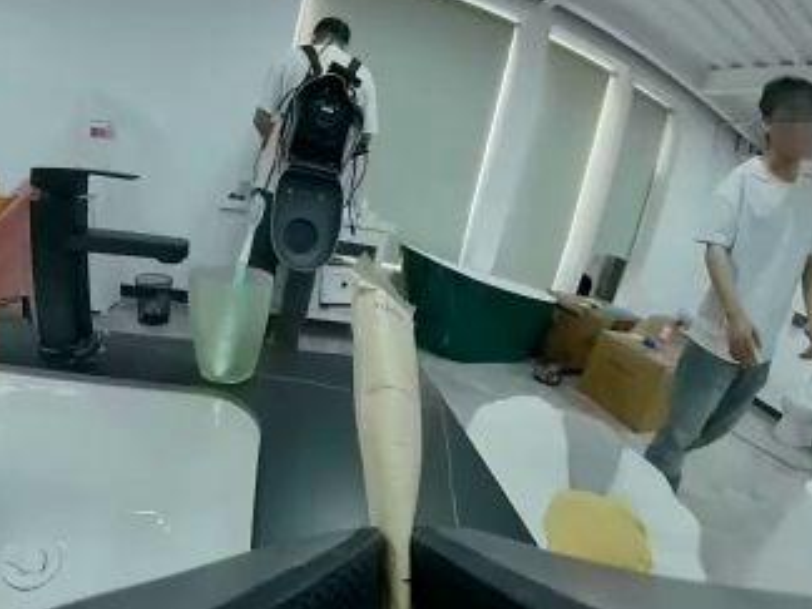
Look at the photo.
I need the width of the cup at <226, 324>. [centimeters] That'd be about 6.7 cm.
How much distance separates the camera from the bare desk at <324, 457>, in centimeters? Roughly 28.5 cm from the viewpoint.
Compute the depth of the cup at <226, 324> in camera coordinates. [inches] Its depth is about 12.2 in.
